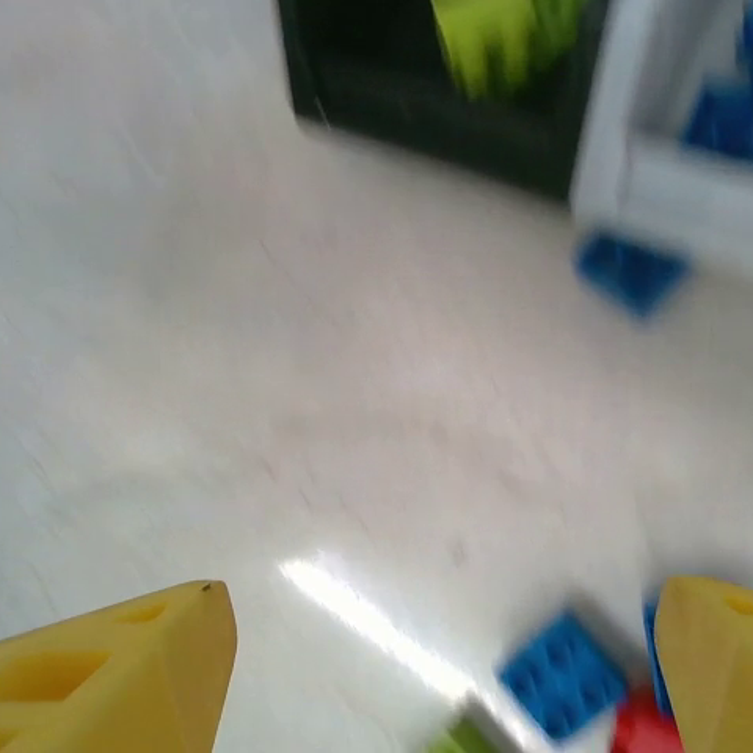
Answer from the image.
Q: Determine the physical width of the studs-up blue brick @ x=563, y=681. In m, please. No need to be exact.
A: Close to 0.03 m.
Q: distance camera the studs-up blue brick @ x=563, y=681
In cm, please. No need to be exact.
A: Approximately 20 cm.
